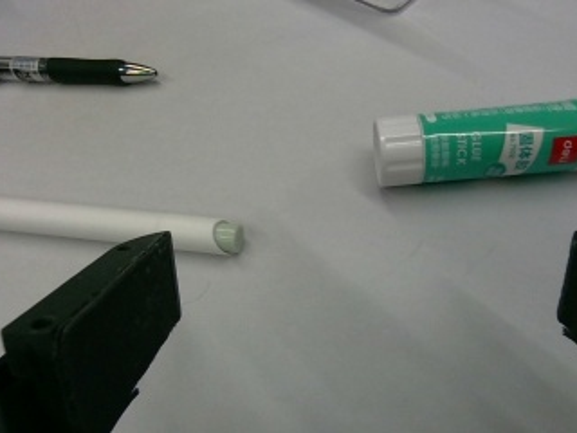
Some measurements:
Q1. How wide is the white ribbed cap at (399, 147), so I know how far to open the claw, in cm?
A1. Roughly 1.6 centimeters.

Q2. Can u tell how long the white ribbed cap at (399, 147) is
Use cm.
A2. Roughly 2.3 centimeters.

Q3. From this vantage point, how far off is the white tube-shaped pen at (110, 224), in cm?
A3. Roughly 13.8 centimeters.

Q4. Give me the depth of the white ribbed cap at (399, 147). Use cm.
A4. Roughly 13.2 centimeters.

